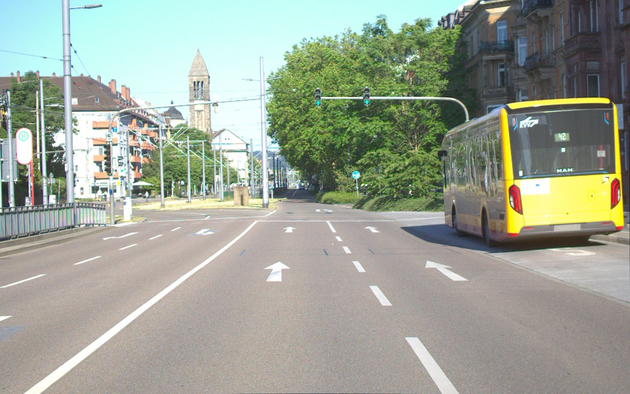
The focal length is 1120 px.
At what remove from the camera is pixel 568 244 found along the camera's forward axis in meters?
26.1

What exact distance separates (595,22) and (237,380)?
2152 inches

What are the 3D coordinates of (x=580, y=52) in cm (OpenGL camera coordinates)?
(1389, 725, -5835)

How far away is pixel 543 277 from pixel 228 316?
724cm

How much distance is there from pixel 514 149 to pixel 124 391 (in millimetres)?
16822

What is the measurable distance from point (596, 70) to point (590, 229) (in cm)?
3504

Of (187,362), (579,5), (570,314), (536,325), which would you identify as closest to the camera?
(187,362)

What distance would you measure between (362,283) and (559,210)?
25.8ft

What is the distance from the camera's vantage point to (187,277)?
1905 centimetres

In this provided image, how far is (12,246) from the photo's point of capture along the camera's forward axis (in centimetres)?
3166

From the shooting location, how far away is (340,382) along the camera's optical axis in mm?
8708

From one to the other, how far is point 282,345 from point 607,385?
3.36 m

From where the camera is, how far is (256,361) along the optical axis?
32.3 feet

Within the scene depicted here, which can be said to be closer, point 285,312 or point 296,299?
point 285,312

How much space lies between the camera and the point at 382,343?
1073 cm

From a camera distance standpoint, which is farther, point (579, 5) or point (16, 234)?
point (579, 5)

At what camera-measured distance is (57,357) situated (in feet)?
33.2

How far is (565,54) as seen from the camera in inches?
2657

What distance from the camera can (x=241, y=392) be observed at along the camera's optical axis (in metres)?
8.34

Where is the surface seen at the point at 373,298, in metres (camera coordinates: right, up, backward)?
(0.81, -1.41, -15.03)

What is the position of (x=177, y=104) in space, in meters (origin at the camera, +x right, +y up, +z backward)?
(-6.31, 4.08, -52.26)

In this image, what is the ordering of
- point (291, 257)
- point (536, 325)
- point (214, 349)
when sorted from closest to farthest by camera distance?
1. point (214, 349)
2. point (536, 325)
3. point (291, 257)

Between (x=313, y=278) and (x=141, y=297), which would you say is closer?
(x=141, y=297)
